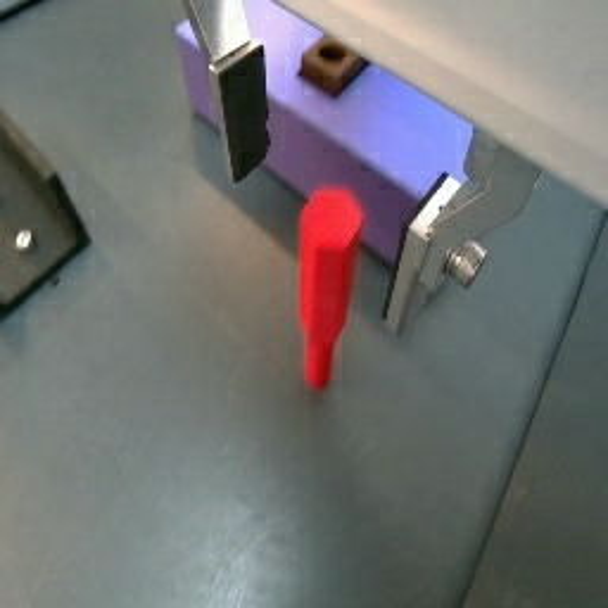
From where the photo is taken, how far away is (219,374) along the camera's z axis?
21.5 cm

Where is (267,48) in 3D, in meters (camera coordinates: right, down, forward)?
(-0.021, -0.137, 0.263)

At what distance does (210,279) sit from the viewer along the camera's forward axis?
24.3 centimetres

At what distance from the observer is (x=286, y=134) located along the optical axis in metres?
0.248

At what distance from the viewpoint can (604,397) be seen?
18.0cm

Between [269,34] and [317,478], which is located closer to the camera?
[317,478]

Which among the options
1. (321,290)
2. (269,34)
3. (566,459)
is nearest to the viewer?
(321,290)

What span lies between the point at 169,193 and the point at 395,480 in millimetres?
213

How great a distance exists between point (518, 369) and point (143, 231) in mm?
252

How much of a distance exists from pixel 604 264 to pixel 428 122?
0.133m

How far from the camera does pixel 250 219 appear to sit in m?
0.265

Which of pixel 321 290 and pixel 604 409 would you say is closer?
pixel 321 290

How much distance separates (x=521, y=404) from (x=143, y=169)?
0.285 meters

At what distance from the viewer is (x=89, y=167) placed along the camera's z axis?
11.29 inches

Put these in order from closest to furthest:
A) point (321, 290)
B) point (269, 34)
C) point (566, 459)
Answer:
point (321, 290) → point (566, 459) → point (269, 34)

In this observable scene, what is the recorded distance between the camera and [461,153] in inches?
8.49

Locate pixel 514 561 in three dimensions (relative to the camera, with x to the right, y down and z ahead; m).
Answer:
(0.094, 0.084, 0.159)

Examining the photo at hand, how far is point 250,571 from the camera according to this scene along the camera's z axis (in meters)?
0.173

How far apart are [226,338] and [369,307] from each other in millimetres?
90

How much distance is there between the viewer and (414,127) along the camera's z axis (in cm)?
22.6

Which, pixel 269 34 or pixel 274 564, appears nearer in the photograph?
pixel 274 564

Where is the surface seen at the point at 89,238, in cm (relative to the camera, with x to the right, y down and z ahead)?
(-14.3, -3.4, 25.3)

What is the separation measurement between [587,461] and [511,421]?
1.60 inches
